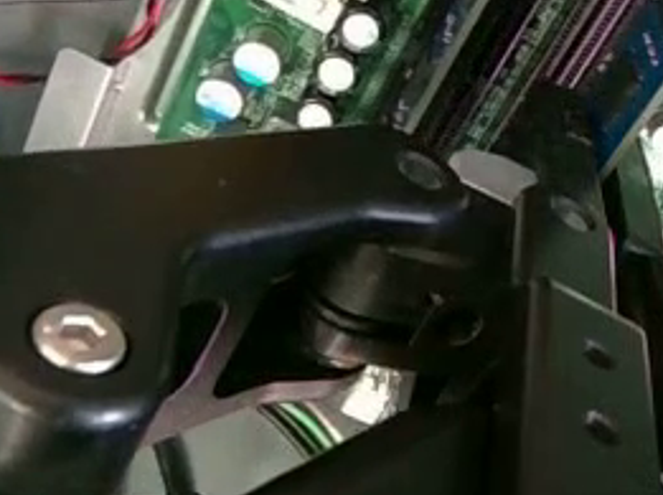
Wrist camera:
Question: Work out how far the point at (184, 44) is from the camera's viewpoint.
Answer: Roughly 0.177 metres

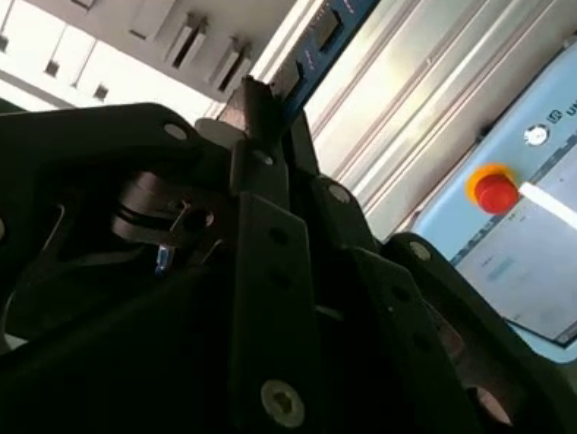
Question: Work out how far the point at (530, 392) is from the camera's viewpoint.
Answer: Roughly 0.109 metres

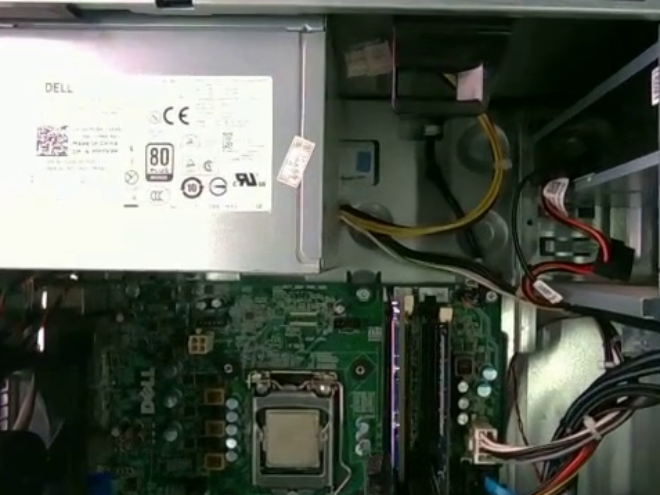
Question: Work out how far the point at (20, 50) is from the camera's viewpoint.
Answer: Roughly 0.179 metres

